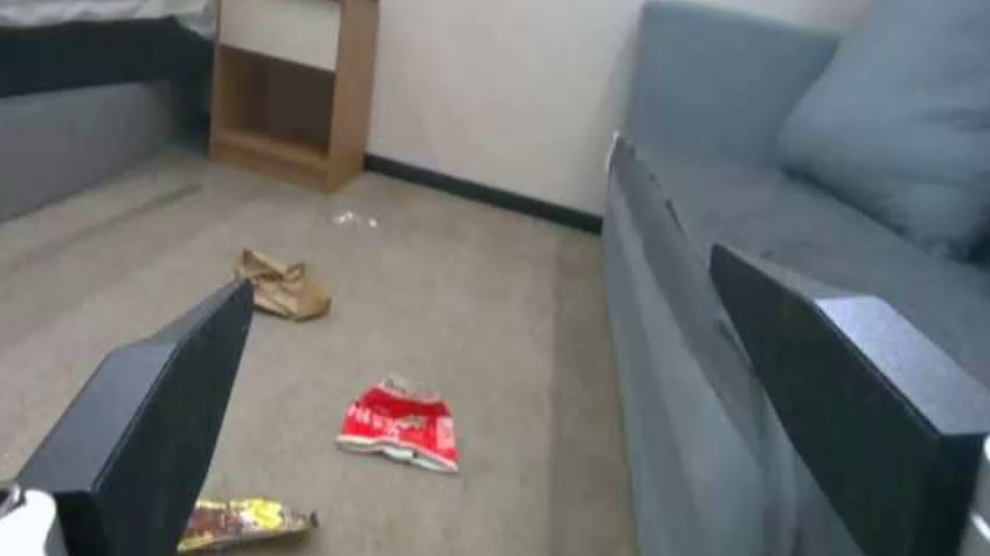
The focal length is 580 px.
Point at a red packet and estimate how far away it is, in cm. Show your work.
Pixel: (401, 422)
Opposite edges: (348, 408), (454, 433)
Apparent size = √((454 - 348)² + (433 - 408)²) = 109 px
Physical size ≈ 15.3 cm
Distance = focal length · physical size / apparent size = 580 · 15.3 / 109 = 81.4 cm
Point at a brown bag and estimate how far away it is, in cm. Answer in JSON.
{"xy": [288, 293], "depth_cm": 105.9}
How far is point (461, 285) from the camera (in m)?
1.332
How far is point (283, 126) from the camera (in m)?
2.016
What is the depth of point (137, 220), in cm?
128.3
